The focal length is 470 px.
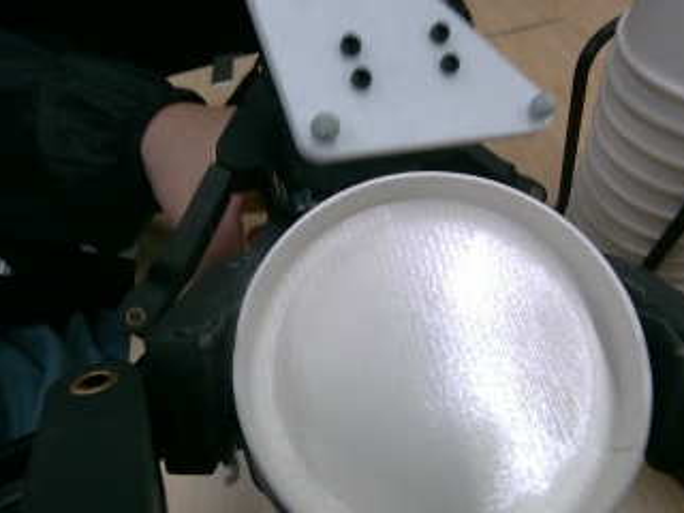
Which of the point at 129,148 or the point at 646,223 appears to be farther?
the point at 129,148

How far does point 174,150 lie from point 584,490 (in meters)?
0.21

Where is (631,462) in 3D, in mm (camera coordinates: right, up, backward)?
(43, -31, -65)

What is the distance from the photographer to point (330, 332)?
0.249 ft

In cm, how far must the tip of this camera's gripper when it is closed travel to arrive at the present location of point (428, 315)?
3.6

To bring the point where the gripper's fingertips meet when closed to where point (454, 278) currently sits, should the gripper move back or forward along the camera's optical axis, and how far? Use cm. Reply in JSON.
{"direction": "back", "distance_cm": 3.4}

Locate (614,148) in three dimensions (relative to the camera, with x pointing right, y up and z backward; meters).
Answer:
(0.118, 0.047, -0.191)

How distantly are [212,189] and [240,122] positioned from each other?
22mm

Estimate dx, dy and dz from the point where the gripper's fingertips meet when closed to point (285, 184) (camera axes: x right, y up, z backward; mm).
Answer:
(-35, 28, -30)

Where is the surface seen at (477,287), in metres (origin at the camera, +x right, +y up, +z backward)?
(0.023, -0.005, -0.076)

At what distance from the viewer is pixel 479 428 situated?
6.9 centimetres

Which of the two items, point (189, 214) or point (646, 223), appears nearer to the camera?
point (189, 214)

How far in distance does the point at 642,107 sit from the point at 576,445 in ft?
0.49

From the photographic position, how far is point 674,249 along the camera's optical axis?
19.6cm

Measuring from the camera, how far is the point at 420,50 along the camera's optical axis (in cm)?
9.8

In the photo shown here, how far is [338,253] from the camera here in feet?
0.26

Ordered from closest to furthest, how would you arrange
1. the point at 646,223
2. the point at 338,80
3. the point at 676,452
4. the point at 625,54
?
the point at 676,452, the point at 338,80, the point at 625,54, the point at 646,223

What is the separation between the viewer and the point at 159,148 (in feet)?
0.74

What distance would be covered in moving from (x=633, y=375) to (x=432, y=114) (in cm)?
6.2

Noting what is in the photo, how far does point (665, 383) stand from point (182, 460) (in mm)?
77

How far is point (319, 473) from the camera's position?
6.8 cm

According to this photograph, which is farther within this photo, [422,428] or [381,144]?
[381,144]

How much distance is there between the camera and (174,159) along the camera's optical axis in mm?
218

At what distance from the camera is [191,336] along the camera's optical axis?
2.76 inches

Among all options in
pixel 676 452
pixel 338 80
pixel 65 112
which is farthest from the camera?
pixel 65 112

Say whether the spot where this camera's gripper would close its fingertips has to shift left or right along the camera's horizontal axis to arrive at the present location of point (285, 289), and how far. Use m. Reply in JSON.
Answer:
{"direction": "left", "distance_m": 0.028}
